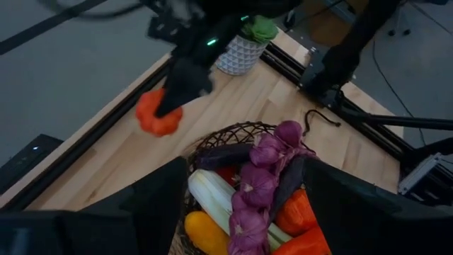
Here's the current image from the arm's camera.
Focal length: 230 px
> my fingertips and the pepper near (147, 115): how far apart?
28 cm from the fingertips.
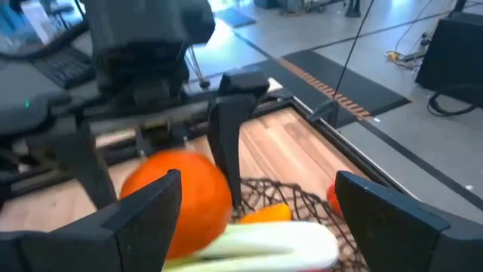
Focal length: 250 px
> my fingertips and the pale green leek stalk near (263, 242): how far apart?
20 cm from the fingertips.
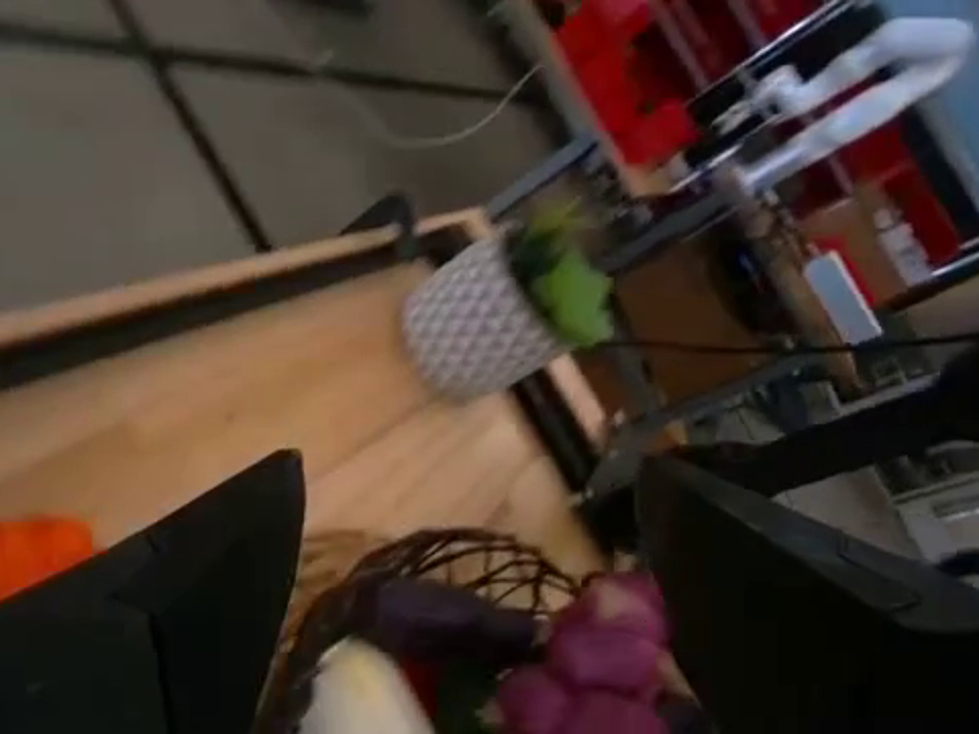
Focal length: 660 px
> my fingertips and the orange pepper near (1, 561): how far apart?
24 cm from the fingertips.
